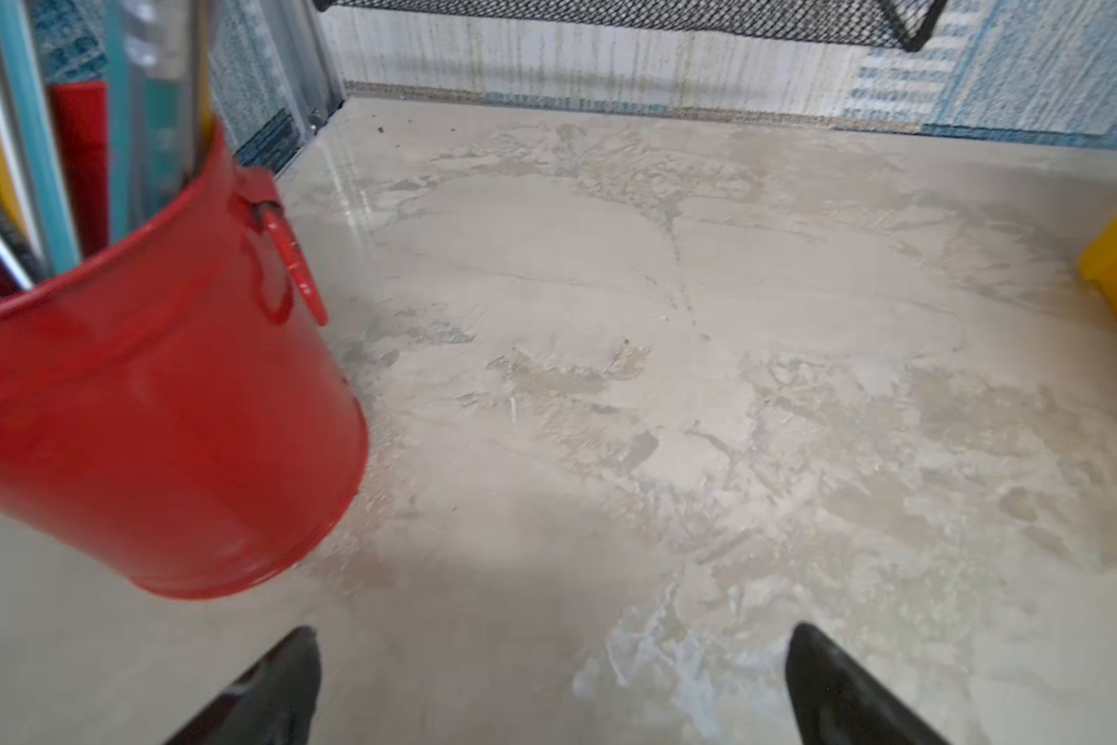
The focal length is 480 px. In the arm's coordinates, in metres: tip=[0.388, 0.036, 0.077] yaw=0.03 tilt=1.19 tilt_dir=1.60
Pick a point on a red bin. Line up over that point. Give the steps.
Red bin: at (134, 405)
Going straight down, the gripper lands at: (545, 705)
Offset right in the picture: about -0.088 m
Offset up in the picture: about 0.040 m
Picture right, in the arm's axes = (cos(yaw), sin(yaw)) = (cos(0.03), sin(0.03)) = (1.000, 0.030)
Picture up, in the arm's axes = (-sin(yaw), cos(yaw)) = (-0.030, 1.000)
Move = offset right * picture right + offset up * picture up = -0.088 * (1.000, 0.030) + 0.040 * (-0.030, 1.000) = (-0.089, 0.037) m
New position = tip + move = (0.388, 0.036) + (-0.089, 0.037) = (0.299, 0.073) m
Distance to move = sqrt((-0.089)^2 + 0.037^2) = 0.096 m
Lined up to begin with (within 0.02 m)? 0.096 >= 0.02, so no
